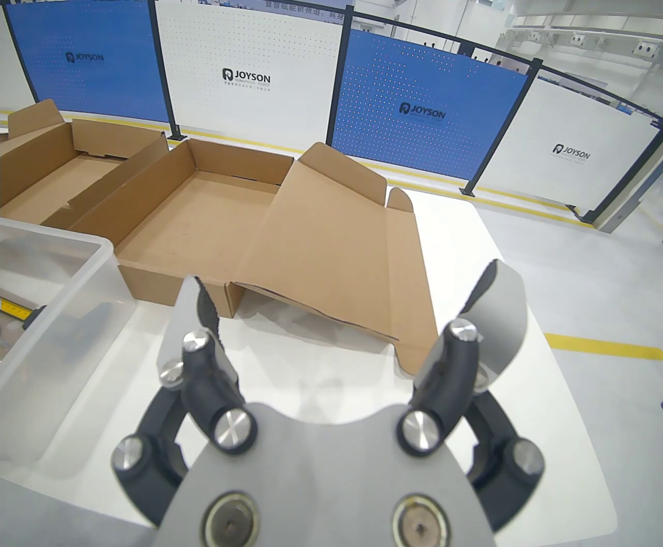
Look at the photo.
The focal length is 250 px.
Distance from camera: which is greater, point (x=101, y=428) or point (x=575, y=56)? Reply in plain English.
Point (x=575, y=56), I'd say.
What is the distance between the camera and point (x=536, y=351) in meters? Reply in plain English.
Roughly 0.33 metres.
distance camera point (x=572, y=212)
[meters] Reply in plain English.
2.63 metres from the camera.
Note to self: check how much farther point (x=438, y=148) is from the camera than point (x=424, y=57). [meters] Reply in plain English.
Point (x=438, y=148) is farther by 0.49 metres.
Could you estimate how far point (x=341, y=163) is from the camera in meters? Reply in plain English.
Somewhere near 0.48 metres.
